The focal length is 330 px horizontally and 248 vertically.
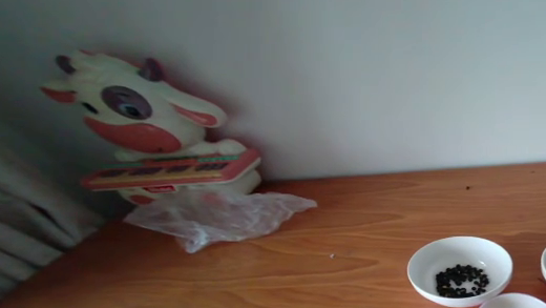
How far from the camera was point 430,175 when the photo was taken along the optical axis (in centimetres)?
61.3

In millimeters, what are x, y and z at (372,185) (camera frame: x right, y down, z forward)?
(159, 61, 636)

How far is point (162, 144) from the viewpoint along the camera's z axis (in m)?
0.761

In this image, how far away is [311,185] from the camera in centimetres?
72.0

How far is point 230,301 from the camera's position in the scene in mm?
453

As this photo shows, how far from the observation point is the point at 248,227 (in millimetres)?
608

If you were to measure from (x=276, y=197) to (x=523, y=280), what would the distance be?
1.484ft

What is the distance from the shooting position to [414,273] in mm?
314

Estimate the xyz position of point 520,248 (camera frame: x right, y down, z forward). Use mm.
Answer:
(291, 142, 336)

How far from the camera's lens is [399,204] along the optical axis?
1.759 ft

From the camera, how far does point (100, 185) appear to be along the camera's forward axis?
2.622 ft

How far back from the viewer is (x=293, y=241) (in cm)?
54.6

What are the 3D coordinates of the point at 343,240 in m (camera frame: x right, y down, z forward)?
(0.081, 0.158, 0.499)

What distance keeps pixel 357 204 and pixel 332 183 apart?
12.7cm
